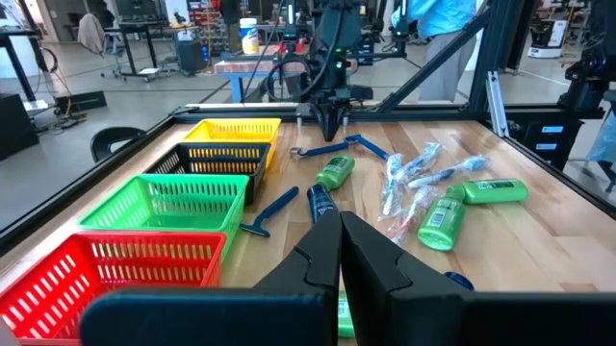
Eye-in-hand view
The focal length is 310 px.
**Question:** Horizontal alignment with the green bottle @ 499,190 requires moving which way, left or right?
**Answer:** right

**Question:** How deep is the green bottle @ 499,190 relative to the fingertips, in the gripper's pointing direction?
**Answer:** 28.1 centimetres

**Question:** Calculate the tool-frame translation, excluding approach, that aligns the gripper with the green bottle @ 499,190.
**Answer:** 23.8 centimetres to the right, 10.2 centimetres down

